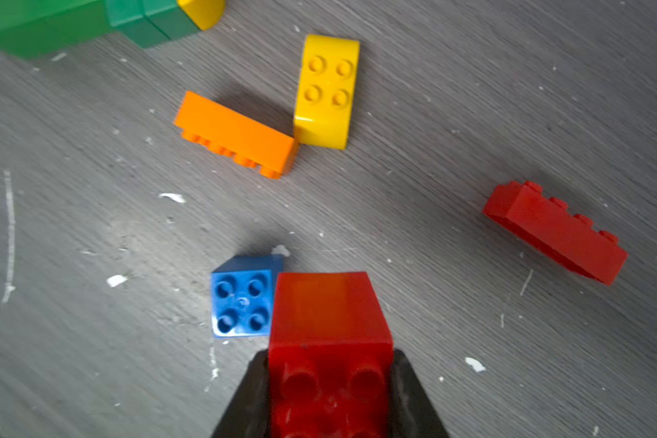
Query: Along the approach axis, how far is the blue brick at column 245, row 279 ahead of the jaws in cm?
Result: About 6.8 centimetres
Query: What's the horizontal offset of the orange brick at column 215, row 127 from the tool tip in this view in cm?
Result: Left by 6.4 centimetres
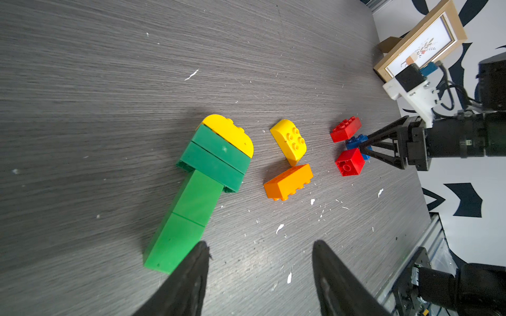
Query: Along the approach axis, how far is the orange brick at column 282, row 187 ahead of the jaws in cm?
Result: About 10.9 centimetres
Query: What's the horizontal offset of the orange brick at column 282, row 187 from the tool tip in this view in cm?
Result: Right by 2.9 centimetres
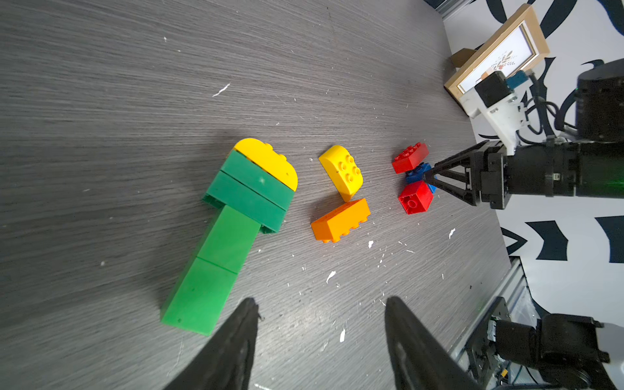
Query: Along the approach axis, how far is the orange brick at column 332, row 226 ahead of the jaws in cm?
Result: About 11.6 centimetres
Query: What's the horizontal offset of the orange brick at column 332, row 226 from the tool tip in this view in cm?
Result: Right by 1.5 centimetres
